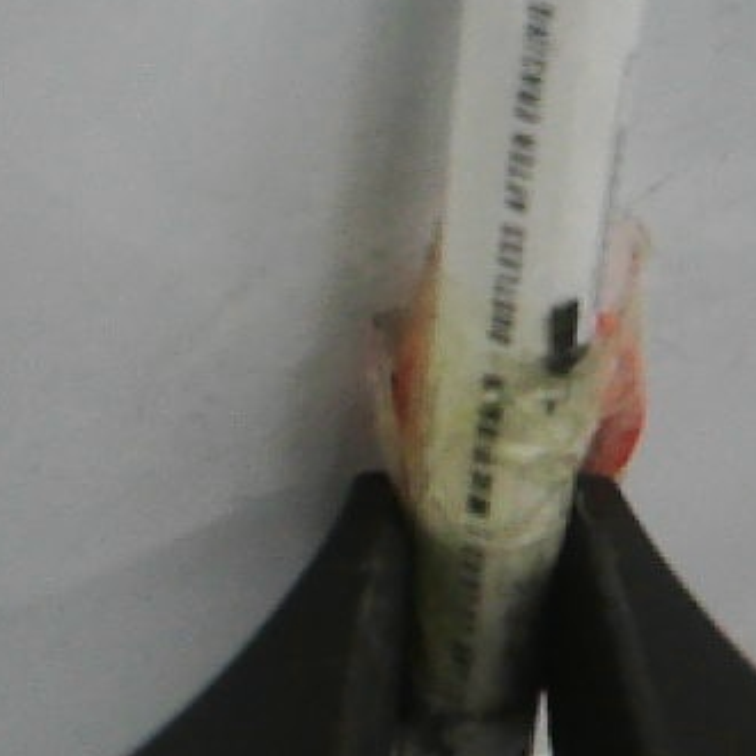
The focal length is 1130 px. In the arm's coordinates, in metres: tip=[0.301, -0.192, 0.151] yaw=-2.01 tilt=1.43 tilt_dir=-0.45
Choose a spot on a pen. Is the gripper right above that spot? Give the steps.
Pen: at (555, 76)
Going straight down, the gripper lands at: (483, 557)
Gap right in the image: about -0.003 m
Gap up in the image: about -0.003 m
Image right, in the arm's axes = (cos(yaw), sin(yaw)) = (cos(-2.01), sin(-2.01)) = (-0.425, -0.905)
Image up, in the arm's axes = (-sin(yaw), cos(yaw)) = (0.905, -0.425)
Move = gap right * image right + gap up * image up = -0.003 * (-0.425, -0.905) + (-0.003) * (0.905, -0.425) = (-0.001, 0.004) m
Goal = tip + move = (0.301, -0.192) + (-0.001, 0.004) = (0.300, -0.188) m
Distance to move = sqrt((-0.001)^2 + 0.004^2) = 0.004 m
Lined up (within 0.02 m)? 0.004 < 0.02, so yes
